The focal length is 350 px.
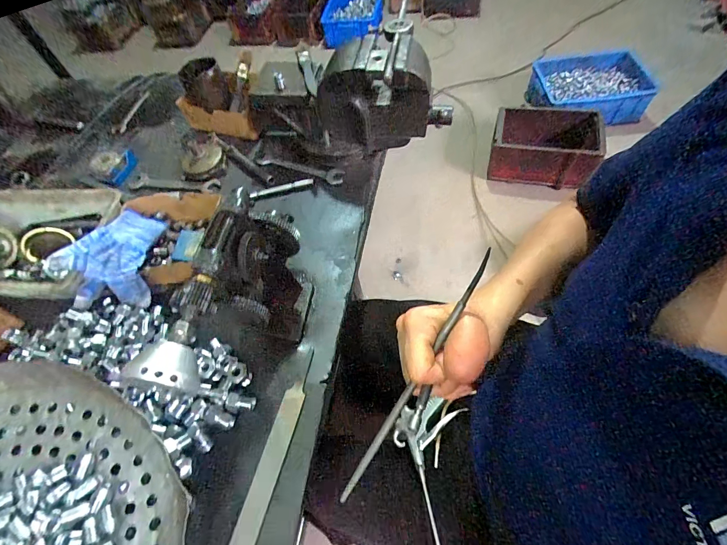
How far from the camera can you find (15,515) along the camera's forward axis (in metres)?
0.305

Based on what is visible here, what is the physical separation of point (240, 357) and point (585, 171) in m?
1.377

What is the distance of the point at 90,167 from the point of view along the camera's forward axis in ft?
2.103

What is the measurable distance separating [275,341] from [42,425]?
0.245 m

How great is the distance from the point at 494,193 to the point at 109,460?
1.371 meters

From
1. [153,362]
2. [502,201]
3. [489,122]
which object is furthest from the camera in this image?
[489,122]

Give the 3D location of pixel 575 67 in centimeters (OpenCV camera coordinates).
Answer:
(93.8, -90.8, 154.9)

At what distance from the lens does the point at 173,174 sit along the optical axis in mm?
625

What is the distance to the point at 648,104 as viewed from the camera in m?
1.419

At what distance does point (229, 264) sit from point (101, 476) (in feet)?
0.763

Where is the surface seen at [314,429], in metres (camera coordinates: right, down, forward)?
(-0.056, 0.177, 0.392)

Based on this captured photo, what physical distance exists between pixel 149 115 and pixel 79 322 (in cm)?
47.4

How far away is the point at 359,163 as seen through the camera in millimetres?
622

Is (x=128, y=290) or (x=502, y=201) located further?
(x=502, y=201)

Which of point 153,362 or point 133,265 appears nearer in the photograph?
point 153,362

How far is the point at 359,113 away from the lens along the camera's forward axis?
564mm

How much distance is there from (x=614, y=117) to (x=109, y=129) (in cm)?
169.1

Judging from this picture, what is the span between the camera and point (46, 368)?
37.7cm

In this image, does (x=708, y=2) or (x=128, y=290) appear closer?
(x=128, y=290)

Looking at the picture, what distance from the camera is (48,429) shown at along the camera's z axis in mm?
357

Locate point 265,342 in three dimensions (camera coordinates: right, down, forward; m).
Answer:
(-0.124, 0.088, 0.442)

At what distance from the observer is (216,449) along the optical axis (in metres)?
0.375

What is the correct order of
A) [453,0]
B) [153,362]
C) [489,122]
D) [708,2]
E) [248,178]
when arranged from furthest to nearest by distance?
[453,0] > [708,2] > [489,122] > [248,178] > [153,362]
